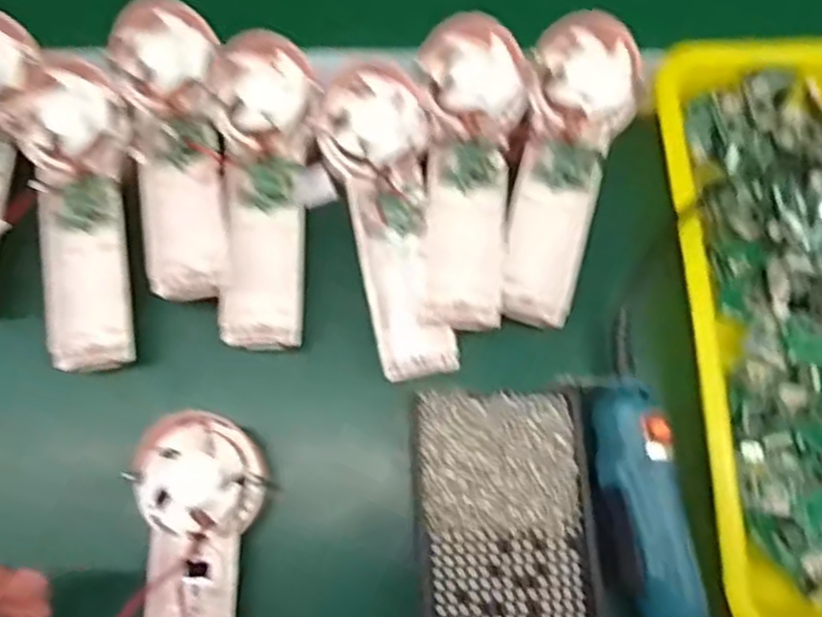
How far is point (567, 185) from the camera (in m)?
0.408
